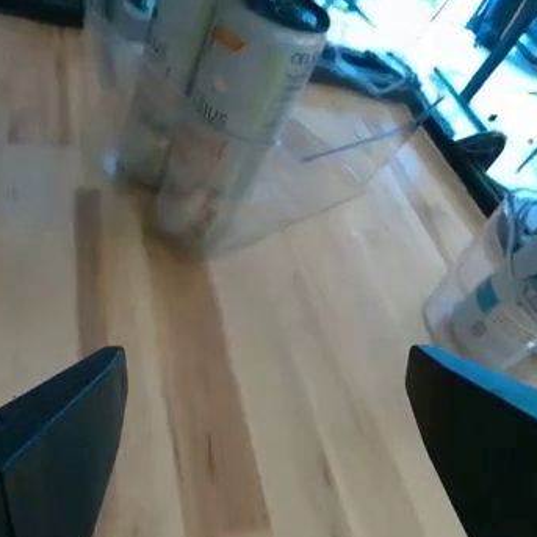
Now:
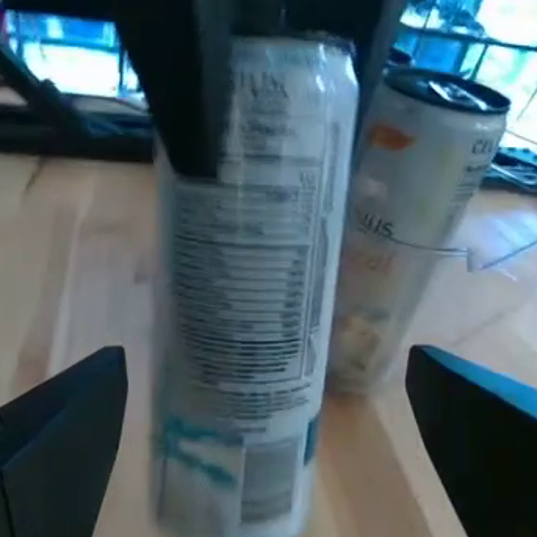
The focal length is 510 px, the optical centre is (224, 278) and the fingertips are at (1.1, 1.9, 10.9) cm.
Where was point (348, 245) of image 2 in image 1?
[193, 129]
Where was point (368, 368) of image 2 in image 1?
[205, 237]
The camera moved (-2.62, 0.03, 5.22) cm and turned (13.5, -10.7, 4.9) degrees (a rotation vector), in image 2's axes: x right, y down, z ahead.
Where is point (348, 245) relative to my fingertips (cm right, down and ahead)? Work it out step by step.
Same point in image 1: (193, 129)
Lens distortion: small
Without the rotation = (193, 129) rotated by (-13.5, 10.7, -4.9) degrees = (281, 252)
Disparity in x = 281 - 348 = -67 px
Pixels from centre = 281 - 224 = 57 px
Depth = (focal length × move right - pixels from centre × move ahead) / disparity = (510 × (-2.62) - 57 × 5.22) / (-67) = (-1336.2 - 297.54) / (-67) = -1633.74 / (-67) = 24.4 cm
Right of the camera = (x - centre x) × depth / focal length = (348 - 224) × 24.4 / 510 = 5.9 cm
Down from the camera = (y - centre y) × depth / focal length = (245 - 278) × 24.4 / 510 = -1.6 cm
Offset = (right, down, depth) - fingertips = (5.9, -1.6, 24.4) - (1.1, 1.9, 10.9) = (4.8, -3.5, 13.5) cm
Is that point where the fingertips would close? no
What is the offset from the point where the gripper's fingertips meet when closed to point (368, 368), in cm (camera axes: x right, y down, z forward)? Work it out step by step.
Same point in image 1: (205, 237)
Lens distortion: small
Without the rotation = (205, 237) rotated by (-13.5, 10.7, -4.9) degrees = (303, 356)
Disparity in x = 303 - 368 = -65 px
Pixels from centre = 303 - 224 = 79 px
Depth = (focal length × move right - pixels from centre × move ahead) / disparity = (510 × (-2.62) - 79 × 5.22) / (-65) = (-1336.2 - 412.38) / (-65) = -1748.58 / (-65) = 26.9 cm
Right of the camera = (x - centre x) × depth / focal length = (368 - 224) × 26.9 / 510 = 7.6 cm
Down from the camera = (y - centre y) × depth / focal length = (368 - 278) × 26.9 / 510 = 4.7 cm
Offset = (right, down, depth) - fingertips = (7.6, 4.7, 26.9) - (1.1, 1.9, 10.9) = (6.5, 2.8, 16.0) cm
Is that point where the fingertips would close? no
